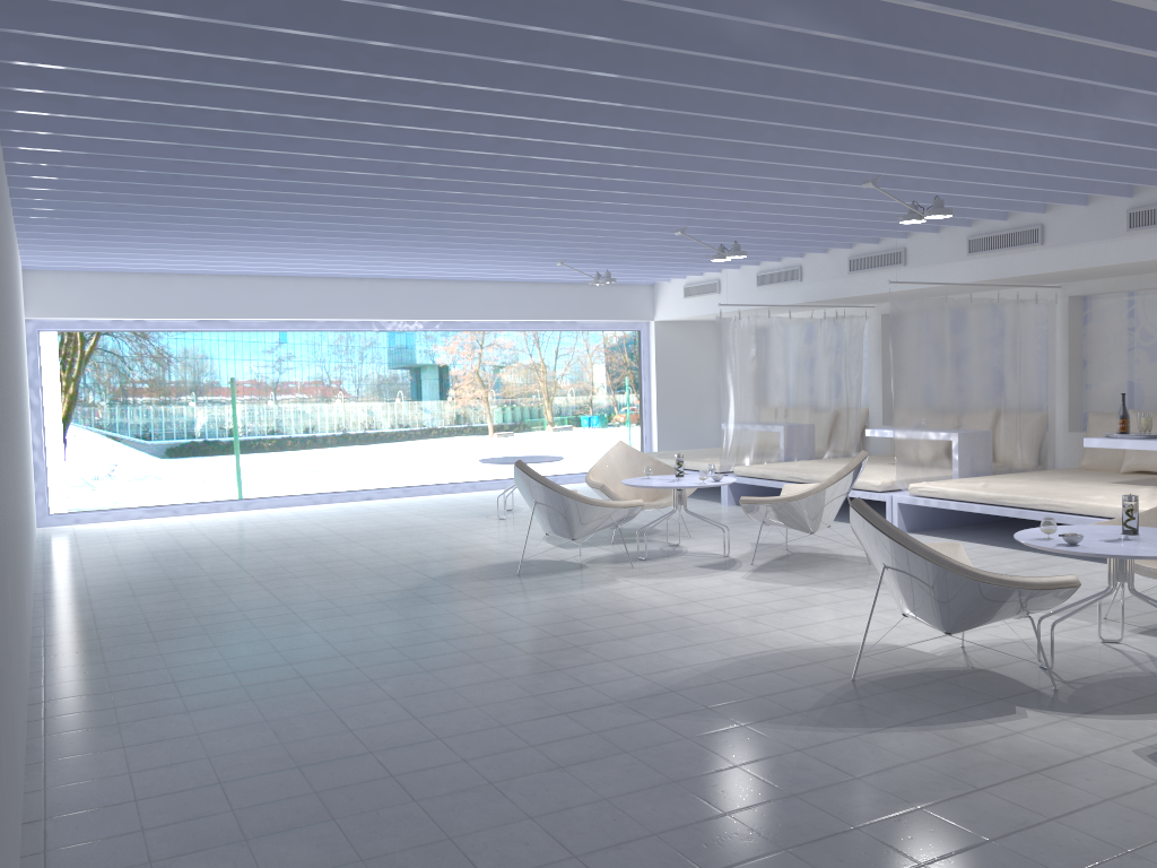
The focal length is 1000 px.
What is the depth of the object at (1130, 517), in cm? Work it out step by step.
Endpoints: (1129, 494), (1129, 536)
Physical span: about 17.8 cm
Span in the image = 536 - 494 = 42 px
Distance from the camera = focal length * physical span / span in the image = 1000 * 17.8 / 42 = 423.8 cm
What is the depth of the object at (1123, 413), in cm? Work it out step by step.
Endpoints: (1124, 392), (1123, 434)
Physical span: about 30.1 cm
Span in the image = sqrt((1124 - 1123)^2 + (434 - 392)^2) = 42 px
Distance from the camera = focal length * physical span / span in the image = 1000 * 30.1 / 42 = 716.7 cm
